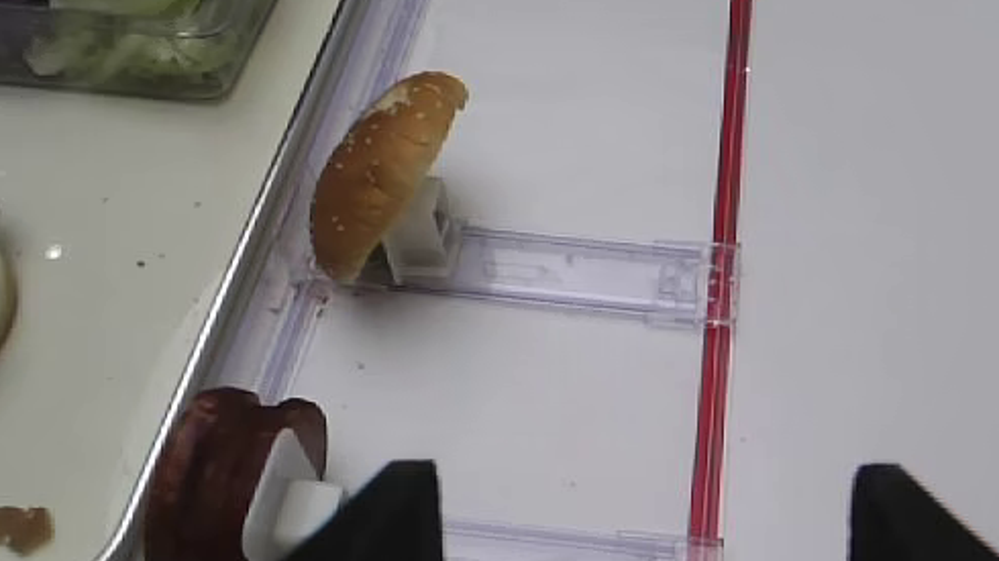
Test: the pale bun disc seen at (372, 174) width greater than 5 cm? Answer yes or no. no
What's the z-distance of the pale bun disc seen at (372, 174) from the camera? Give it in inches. about 13 in
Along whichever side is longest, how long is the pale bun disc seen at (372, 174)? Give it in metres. about 0.08 m
